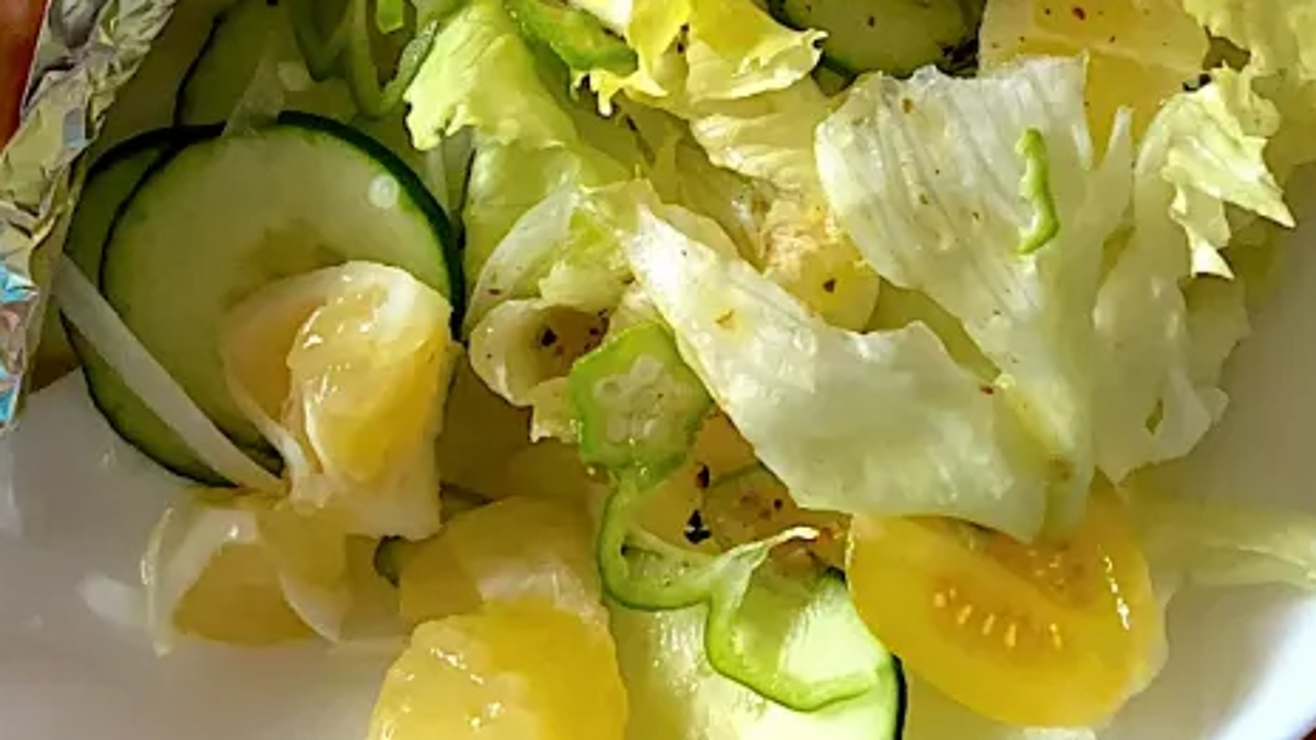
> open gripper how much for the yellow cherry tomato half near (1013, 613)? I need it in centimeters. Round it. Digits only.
3
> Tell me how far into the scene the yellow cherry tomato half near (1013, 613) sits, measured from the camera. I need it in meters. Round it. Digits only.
0.40
